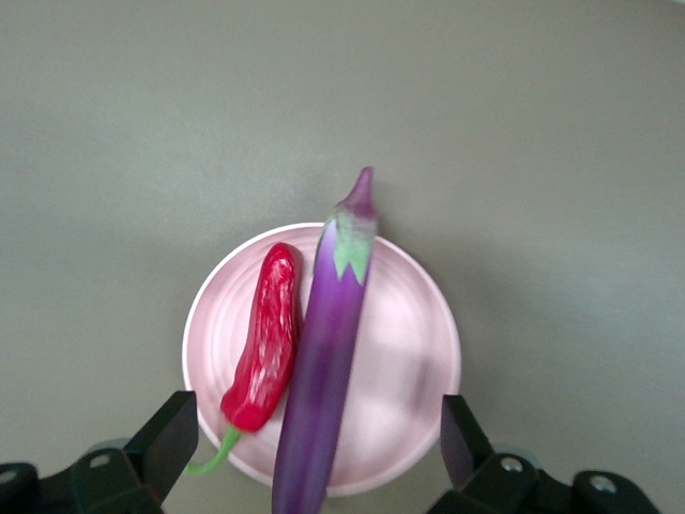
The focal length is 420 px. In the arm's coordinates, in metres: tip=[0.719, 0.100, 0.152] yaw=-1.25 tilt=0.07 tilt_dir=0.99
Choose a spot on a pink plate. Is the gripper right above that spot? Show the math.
Pink plate: pixel (408, 358)
Going straight down, the gripper lands at: (337, 355)
Offset right in the picture ≈ 0.050 m
Offset up in the picture ≈ -0.015 m
Picture right, in the arm's axes = (cos(yaw), sin(yaw)) = (cos(-1.25), sin(-1.25)) = (0.315, -0.949)
Picture up, in the arm's axes = (-sin(yaw), cos(yaw)) = (0.949, 0.315)
Move = offset right × picture right + offset up × picture up = 0.050 × (0.315, -0.949) + (-0.015) × (0.949, 0.315) = (0.002, -0.052) m
Target = tip + move = (0.719, 0.100) + (0.002, -0.052) = (0.721, 0.048) m
Distance to move = √(0.002² + (-0.052)²) = 0.052 m
Lined up (within 0.02 m)? 0.052 ≥ 0.02, so no
